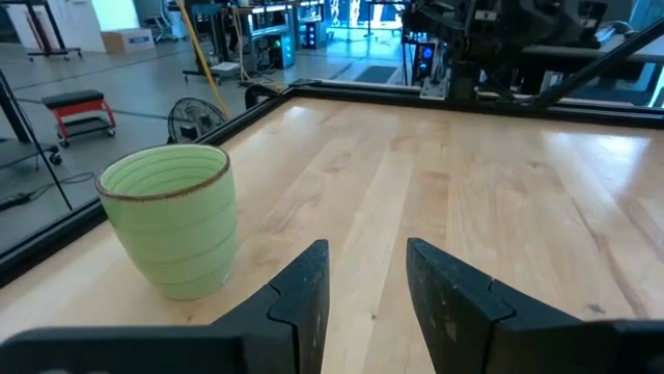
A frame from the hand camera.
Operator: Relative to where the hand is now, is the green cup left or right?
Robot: Left.
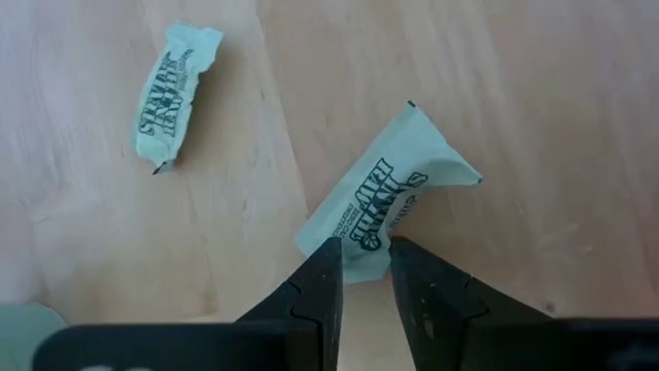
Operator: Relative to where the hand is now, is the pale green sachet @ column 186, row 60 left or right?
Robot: Left.
